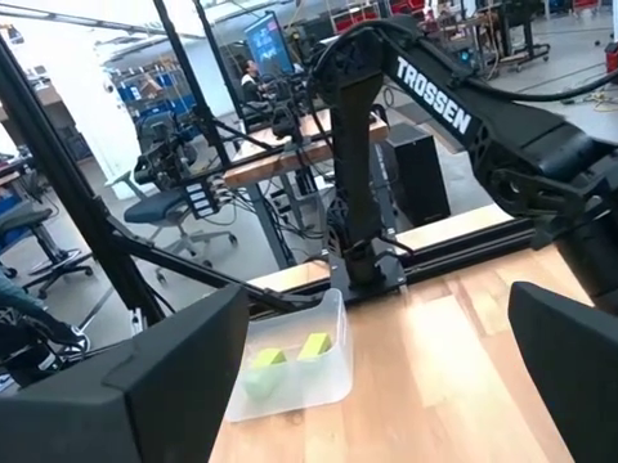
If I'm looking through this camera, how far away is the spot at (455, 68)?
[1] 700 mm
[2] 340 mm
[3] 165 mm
[2]
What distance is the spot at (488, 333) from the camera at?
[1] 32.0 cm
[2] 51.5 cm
[2]
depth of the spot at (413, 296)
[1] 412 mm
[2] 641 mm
[2]
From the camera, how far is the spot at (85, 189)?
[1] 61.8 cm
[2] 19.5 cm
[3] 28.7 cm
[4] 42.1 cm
[1]
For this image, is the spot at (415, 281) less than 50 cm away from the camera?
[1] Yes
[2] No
[2]
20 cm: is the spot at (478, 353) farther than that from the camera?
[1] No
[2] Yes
[2]
